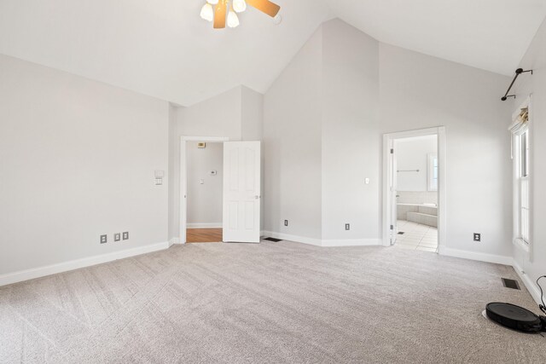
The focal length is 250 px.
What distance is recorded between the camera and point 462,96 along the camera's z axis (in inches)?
148

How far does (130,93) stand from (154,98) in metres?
0.39

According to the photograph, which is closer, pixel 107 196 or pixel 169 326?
pixel 169 326

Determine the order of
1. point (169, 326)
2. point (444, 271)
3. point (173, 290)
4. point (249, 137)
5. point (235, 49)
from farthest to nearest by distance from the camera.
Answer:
point (249, 137), point (235, 49), point (444, 271), point (173, 290), point (169, 326)

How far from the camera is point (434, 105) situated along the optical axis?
398cm

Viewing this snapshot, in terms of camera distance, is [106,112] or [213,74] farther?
[213,74]

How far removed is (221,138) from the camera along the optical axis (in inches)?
190

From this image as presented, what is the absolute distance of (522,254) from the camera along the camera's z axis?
116 inches

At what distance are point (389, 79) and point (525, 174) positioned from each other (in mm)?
2447

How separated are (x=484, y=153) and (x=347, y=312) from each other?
320 centimetres

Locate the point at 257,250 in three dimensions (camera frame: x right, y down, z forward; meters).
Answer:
(-0.27, 1.16, 4.19)

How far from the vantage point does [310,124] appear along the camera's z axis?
4625mm

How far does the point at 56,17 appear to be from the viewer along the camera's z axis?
103 inches

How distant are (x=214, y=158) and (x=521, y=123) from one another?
221 inches

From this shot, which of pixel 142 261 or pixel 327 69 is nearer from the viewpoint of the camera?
pixel 142 261

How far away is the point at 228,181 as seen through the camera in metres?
4.79

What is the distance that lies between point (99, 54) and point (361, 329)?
420 centimetres

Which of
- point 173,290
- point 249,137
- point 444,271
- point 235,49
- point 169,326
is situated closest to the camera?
point 169,326

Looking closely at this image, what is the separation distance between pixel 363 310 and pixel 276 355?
3.18 feet

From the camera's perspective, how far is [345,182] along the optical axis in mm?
4484

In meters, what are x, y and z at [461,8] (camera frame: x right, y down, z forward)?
(1.97, -1.80, 2.57)

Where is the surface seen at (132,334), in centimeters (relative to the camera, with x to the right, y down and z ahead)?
(-106, 116, 187)

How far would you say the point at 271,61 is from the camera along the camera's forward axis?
15.4 feet
